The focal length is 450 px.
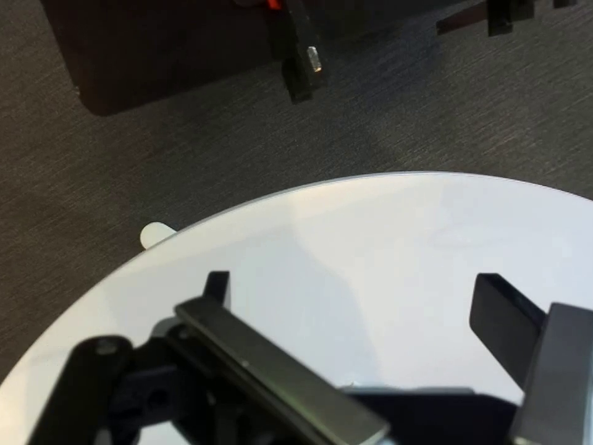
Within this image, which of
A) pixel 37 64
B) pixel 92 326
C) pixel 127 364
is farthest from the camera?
pixel 37 64

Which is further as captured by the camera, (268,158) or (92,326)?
(268,158)

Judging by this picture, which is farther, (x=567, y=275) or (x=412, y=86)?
(x=412, y=86)

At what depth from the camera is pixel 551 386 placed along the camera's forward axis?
9.2 cm

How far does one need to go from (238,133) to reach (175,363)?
1067 millimetres

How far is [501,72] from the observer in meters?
1.19

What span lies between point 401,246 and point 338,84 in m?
0.80

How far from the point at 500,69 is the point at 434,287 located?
3.126 feet

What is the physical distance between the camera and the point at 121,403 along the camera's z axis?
0.08 meters

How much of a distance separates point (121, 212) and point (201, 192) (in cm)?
21.3

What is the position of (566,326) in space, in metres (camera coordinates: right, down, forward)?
(0.066, 0.026, 0.117)

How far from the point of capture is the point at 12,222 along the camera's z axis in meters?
1.12

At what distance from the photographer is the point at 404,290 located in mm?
430

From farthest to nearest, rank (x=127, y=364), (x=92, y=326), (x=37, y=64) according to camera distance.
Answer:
1. (x=37, y=64)
2. (x=92, y=326)
3. (x=127, y=364)

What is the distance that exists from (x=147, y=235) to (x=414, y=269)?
0.86 m

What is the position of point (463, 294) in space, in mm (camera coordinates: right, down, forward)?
(156, 68, 438)

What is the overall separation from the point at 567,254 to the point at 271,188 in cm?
81.4

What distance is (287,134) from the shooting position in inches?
45.26

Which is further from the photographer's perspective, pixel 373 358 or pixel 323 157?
pixel 323 157

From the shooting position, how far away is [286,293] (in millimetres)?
417

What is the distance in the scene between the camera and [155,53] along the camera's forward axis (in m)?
0.37

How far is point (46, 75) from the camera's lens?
1.05 m

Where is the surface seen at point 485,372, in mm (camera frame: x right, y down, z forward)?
(185, 148, 459)
